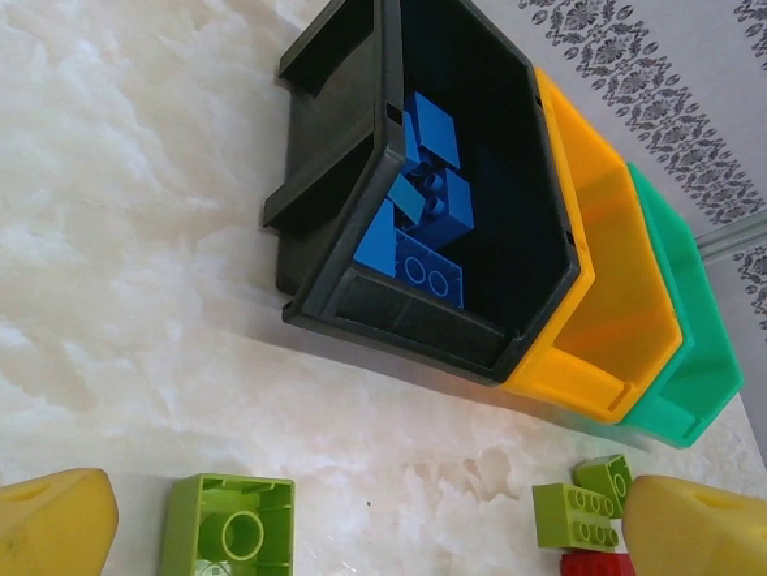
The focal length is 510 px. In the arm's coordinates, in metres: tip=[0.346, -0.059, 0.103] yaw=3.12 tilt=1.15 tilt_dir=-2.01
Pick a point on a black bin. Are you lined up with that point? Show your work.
Black bin: pixel (347, 166)
Spot straight below the gripper: (191, 533)
Gap right in the picture ≈ 0.014 m
Gap up in the picture ≈ 0.115 m
Picture right, in the arm's axes = (cos(yaw), sin(yaw)) = (cos(3.12), sin(3.12)) = (-1.000, 0.022)
Picture up, in the arm's axes = (-sin(yaw), cos(yaw)) = (-0.022, -1.000)
Move = gap right × picture right + gap up × picture up = 0.014 × (-1.000, 0.022) + 0.115 × (-0.022, -1.000) = (-0.017, -0.115) m
New position = tip + move = (0.346, -0.059) + (-0.017, -0.115) = (0.329, -0.174) m
Length of the move = √((-0.017)² + (-0.115)²) = 0.116 m
Lined up (within 0.02 m)? 0.116 ≥ 0.02, so no
